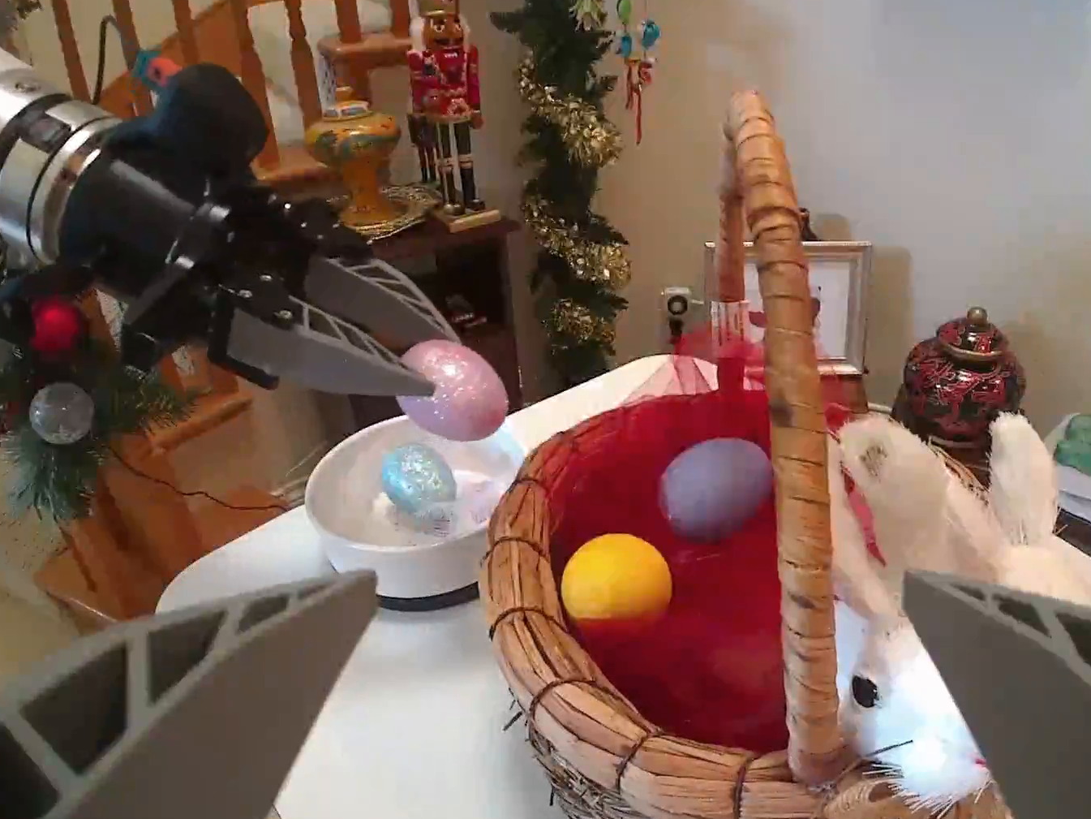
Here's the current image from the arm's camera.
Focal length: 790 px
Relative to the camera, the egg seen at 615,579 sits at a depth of eleven inches.
